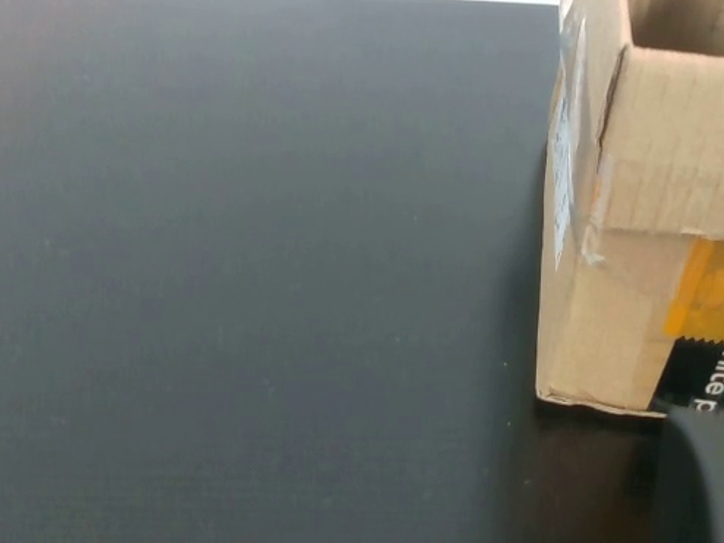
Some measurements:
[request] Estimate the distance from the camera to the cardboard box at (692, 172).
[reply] about 22.9 centimeters
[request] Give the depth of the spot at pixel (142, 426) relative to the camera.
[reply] about 30.6 centimeters
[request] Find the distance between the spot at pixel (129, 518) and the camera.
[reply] about 27.7 centimeters
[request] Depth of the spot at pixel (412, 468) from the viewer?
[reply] about 29.2 centimeters
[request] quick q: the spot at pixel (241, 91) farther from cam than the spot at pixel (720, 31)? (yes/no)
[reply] yes
